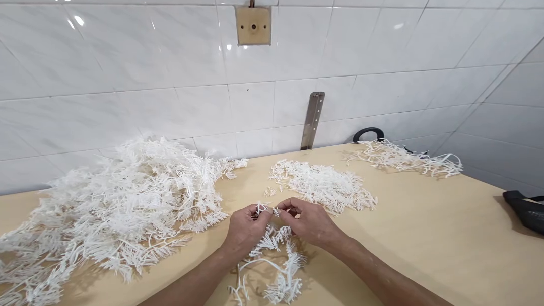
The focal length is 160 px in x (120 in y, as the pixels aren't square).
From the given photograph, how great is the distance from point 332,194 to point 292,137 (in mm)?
332

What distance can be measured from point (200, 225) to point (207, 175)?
0.159m

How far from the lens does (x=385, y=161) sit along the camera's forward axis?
0.645 meters

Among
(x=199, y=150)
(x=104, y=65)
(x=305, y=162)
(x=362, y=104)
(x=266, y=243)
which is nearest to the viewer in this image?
(x=266, y=243)

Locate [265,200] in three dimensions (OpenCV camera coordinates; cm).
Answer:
(-1.9, 17.4, 43.9)

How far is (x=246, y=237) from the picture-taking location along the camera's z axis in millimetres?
268

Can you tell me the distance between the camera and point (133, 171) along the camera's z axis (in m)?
0.356

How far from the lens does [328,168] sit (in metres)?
0.585

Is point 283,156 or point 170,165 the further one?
point 283,156

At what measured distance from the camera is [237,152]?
0.627 meters

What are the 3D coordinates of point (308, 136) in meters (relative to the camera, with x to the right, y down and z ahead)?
(0.142, -0.091, 0.701)

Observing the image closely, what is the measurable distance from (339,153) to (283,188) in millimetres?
350

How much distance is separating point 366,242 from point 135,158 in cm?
61.5

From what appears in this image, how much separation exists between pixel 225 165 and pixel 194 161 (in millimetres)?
161

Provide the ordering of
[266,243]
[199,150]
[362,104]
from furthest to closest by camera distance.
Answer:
1. [362,104]
2. [199,150]
3. [266,243]

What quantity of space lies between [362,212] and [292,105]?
0.470 meters

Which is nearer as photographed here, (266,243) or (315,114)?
(266,243)

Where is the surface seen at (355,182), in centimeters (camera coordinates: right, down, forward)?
(24.5, 12.1, 52.5)

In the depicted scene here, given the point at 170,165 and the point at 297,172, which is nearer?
the point at 170,165

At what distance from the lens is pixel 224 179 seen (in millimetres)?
510

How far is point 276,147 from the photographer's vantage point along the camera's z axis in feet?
2.255

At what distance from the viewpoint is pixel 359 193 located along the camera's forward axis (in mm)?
484

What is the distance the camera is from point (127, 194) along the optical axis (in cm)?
31.8
